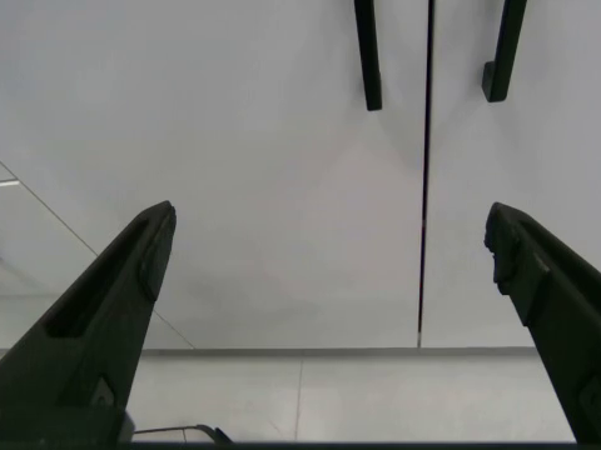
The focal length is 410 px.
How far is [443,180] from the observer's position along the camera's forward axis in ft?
1.125

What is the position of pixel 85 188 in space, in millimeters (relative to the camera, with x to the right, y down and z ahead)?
(-211, -36, 402)

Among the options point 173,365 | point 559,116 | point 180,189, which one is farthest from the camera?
point 173,365

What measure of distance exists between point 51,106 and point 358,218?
279 mm

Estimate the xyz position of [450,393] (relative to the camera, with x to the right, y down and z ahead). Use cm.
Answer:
(22.2, 25.0, 60.1)

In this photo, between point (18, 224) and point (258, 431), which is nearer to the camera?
point (18, 224)

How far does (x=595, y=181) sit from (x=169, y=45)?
1.126 ft

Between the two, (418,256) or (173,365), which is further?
(173,365)

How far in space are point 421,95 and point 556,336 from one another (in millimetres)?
230

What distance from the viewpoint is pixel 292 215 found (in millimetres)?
399

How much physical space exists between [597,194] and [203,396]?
0.624 meters

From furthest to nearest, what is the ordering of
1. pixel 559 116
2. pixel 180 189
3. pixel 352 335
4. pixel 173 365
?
pixel 173 365 → pixel 352 335 → pixel 180 189 → pixel 559 116

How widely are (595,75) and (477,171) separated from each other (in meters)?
0.101

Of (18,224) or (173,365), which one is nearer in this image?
(18,224)

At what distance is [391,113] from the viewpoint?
0.982ft

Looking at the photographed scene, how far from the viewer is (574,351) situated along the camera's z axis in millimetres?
83

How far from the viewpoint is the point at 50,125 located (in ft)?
1.140

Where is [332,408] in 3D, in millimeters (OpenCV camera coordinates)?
(49, 282, 627)

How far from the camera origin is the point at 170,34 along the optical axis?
0.274 meters

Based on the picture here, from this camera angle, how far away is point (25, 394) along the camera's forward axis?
0.063m

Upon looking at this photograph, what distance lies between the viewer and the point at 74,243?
480 mm

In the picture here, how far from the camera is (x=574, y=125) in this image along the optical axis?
0.291 meters

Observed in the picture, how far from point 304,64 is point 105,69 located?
0.147 metres
